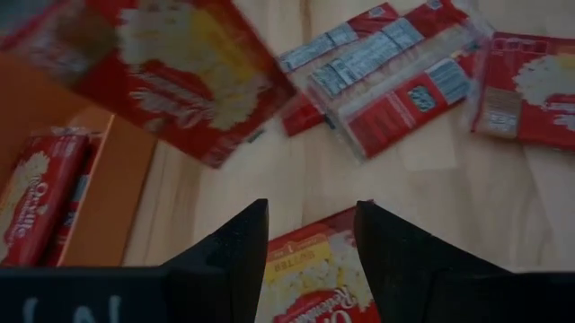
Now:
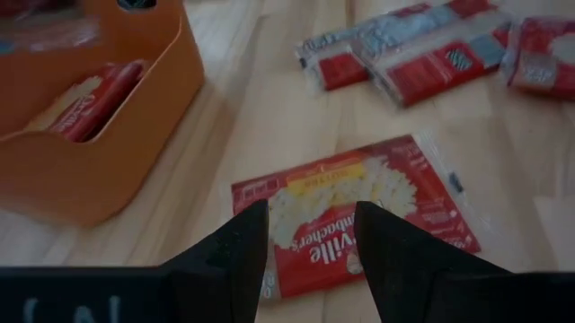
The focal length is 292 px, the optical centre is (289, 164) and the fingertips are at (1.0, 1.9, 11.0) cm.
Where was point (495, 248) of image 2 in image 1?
out of view
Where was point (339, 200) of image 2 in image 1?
[308, 288]
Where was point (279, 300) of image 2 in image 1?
out of view
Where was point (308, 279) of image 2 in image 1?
out of view
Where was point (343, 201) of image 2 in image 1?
[312, 289]
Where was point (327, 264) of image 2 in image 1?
out of view
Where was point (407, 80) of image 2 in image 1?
[368, 129]
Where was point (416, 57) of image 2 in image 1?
[377, 99]
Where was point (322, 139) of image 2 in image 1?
[289, 203]
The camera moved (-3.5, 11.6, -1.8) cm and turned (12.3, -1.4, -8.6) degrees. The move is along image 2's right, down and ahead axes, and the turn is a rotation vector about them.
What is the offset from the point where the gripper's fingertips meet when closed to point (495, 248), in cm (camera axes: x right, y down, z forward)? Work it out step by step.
In image 1: out of view, so can't triangulate
Estimated depth ≈ 18.8 cm
Right of the camera ≈ 13.4 cm
Down from the camera ≈ 5.5 cm
Offset = (right, down, depth) - fingertips = (13.4, 5.5, 18.8) - (1.0, 1.9, 11.0) = (12.4, 3.6, 7.8) cm
Between the fingers? no
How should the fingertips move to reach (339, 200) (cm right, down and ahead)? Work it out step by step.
In image 1: (308, 288)
Lens distortion: small
With the camera's turn undone = (308, 288) rotated by (-12.3, 1.4, 8.6) degrees = (292, 373)
Disparity in y = 373 - 200 = 173 px
Pixels from centre = 373 - 164 = 209 px
Depth = (focal length × move down - pixels from centre × move ahead) / disparity = (292 × 11.6 - 209 × (-1.8)) / 173 = (3387.2 - (-376.2)) / 173 = 3763.4 / 173 = 21.8 cm
Right of the camera = (x - centre x) × depth / focal length = (339 - 289) × 21.8 / 292 = 3.7 cm
Down from the camera = (y - centre y) × depth / focal length = (200 - 164) × 21.8 / 292 = 2.7 cm
Offset = (right, down, depth) - fingertips = (3.7, 2.7, 21.8) - (1.0, 1.9, 11.0) = (2.7, 0.8, 10.8) cm
Between the fingers? no
